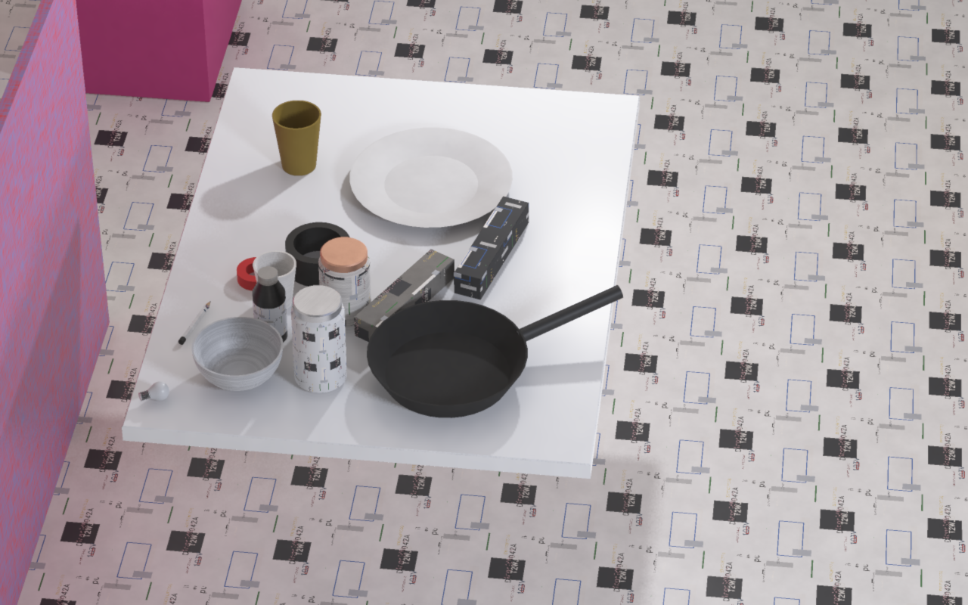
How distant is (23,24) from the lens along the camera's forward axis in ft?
20.49

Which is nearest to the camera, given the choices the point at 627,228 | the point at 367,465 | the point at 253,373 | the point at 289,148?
the point at 253,373

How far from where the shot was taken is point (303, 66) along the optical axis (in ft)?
20.11

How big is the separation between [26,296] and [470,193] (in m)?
0.74

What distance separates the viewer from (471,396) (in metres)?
4.46

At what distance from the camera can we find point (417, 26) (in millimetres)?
6241

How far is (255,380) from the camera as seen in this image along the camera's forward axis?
174.20 inches

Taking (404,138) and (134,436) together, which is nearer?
(134,436)

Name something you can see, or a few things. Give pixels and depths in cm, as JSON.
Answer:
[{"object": "cup", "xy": [297, 135], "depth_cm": 480.3}, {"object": "jar", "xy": [346, 274], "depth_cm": 451.6}]

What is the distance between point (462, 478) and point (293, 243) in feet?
2.35

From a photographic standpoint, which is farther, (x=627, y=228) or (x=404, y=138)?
(x=627, y=228)

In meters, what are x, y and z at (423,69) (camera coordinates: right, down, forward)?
(-0.122, -0.473, 6.123)

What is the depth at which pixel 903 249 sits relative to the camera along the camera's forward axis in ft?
18.64

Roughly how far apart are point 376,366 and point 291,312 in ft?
0.53

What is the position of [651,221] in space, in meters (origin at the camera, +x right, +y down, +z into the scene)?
(0.320, -0.155, 5.748)

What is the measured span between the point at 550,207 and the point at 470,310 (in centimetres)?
32.4

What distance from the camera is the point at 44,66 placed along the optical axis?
16.017ft

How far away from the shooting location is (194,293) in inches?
182.79
